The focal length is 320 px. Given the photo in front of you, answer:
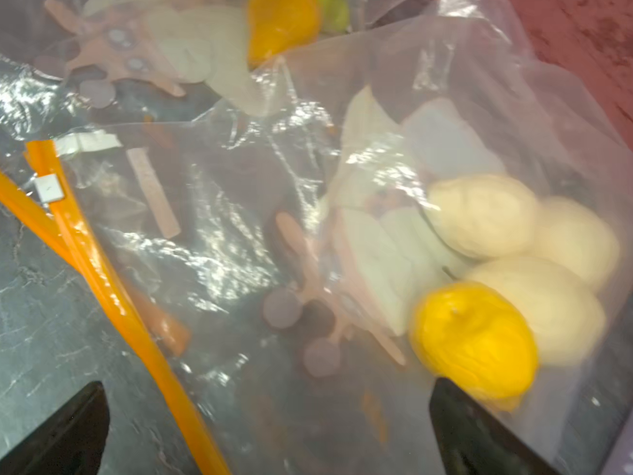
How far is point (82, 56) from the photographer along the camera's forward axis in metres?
0.221

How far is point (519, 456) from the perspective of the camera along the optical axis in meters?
0.075

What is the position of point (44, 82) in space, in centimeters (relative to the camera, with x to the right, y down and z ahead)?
(-19.5, -10.4, 19.9)

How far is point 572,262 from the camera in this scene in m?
0.297

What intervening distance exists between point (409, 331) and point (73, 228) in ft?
0.773

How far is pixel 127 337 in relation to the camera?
17.0 centimetres

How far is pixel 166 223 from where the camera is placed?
8.08 inches

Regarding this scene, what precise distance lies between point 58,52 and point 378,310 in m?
0.307

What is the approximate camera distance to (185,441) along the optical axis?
16.7 cm

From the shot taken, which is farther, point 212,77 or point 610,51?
point 610,51

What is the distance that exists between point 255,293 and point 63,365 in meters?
0.112

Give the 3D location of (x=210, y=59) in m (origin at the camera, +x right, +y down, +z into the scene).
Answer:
(-0.100, -0.156, 0.284)

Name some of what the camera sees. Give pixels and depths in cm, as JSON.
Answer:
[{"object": "small white slider", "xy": [49, 188], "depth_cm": 15.0}]

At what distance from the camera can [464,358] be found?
21.9 centimetres

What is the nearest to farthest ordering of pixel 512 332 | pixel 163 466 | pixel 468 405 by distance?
pixel 468 405 → pixel 163 466 → pixel 512 332

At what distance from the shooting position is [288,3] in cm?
28.5

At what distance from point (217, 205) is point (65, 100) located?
0.129 meters

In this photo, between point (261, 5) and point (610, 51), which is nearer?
point (261, 5)
